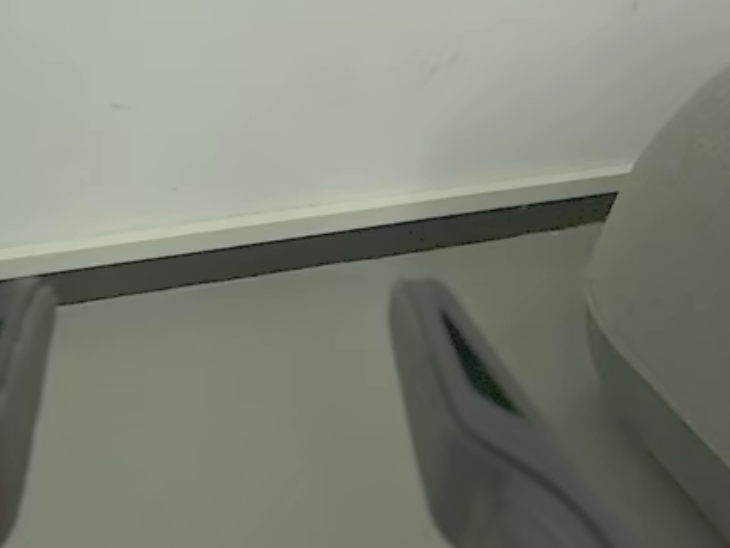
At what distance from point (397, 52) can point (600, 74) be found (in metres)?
0.235

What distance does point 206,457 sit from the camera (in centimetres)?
64.1

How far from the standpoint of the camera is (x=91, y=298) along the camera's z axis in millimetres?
739

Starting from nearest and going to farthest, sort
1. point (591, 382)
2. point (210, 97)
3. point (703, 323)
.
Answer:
point (703, 323), point (210, 97), point (591, 382)

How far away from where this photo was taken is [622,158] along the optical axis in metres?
0.951

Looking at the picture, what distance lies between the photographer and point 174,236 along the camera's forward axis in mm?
733

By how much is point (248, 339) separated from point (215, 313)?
0.138ft

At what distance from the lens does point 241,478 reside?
2.078 ft

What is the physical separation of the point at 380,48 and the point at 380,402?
0.985 ft

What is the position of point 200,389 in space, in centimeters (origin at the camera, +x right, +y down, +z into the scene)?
(-13.7, 9.7, 69.2)

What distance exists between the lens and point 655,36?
859mm

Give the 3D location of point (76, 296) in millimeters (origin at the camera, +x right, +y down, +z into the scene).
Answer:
(-259, 21, 727)

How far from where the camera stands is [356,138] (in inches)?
30.42

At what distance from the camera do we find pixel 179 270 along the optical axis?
770 mm

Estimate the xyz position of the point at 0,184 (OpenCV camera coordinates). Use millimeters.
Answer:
(-291, -72, 634)

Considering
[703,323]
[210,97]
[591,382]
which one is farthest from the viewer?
[591,382]

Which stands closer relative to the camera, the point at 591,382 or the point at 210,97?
the point at 210,97

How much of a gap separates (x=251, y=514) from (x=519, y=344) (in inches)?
12.52

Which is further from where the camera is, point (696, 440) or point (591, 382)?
point (591, 382)

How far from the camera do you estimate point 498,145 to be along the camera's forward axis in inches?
33.91

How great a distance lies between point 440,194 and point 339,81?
19.1 centimetres

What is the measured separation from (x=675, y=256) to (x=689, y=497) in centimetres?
20.8
